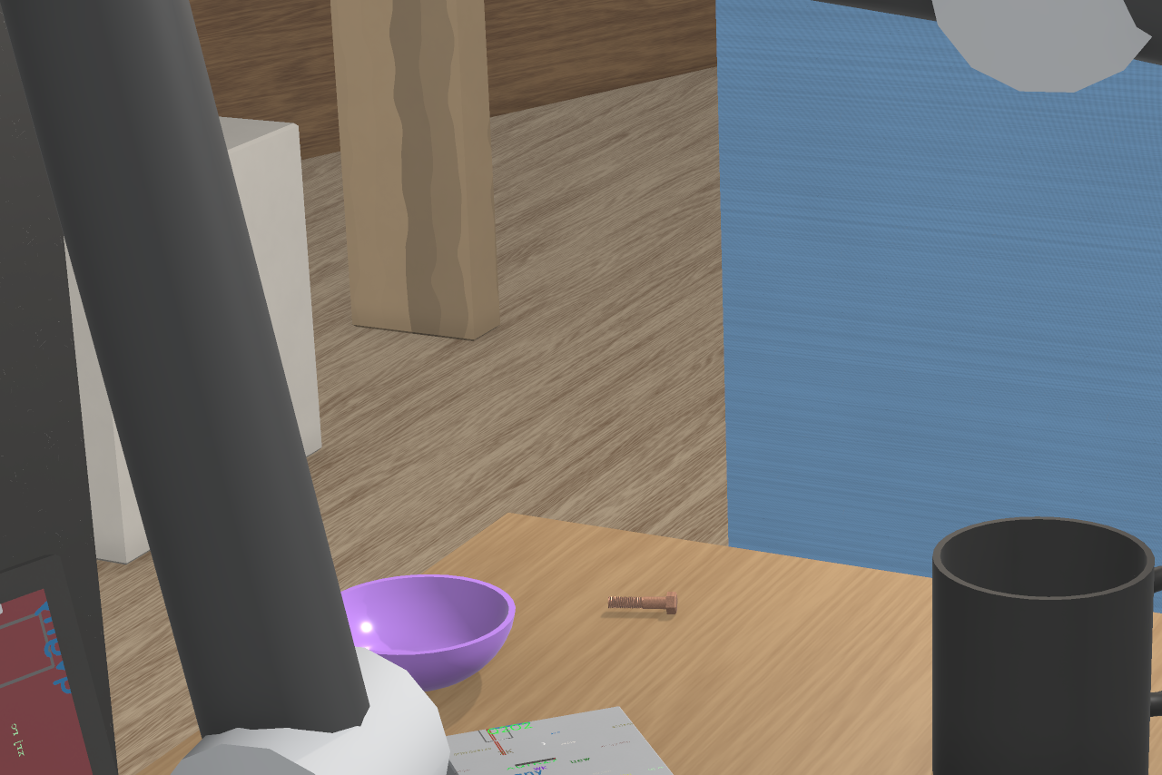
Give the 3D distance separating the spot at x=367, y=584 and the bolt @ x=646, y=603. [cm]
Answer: approximately 13.4 cm
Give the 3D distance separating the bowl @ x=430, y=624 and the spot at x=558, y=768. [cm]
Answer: approximately 19.9 cm
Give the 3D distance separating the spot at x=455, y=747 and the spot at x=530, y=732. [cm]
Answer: approximately 3.2 cm
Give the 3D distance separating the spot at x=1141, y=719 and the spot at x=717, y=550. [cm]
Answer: approximately 32.2 cm
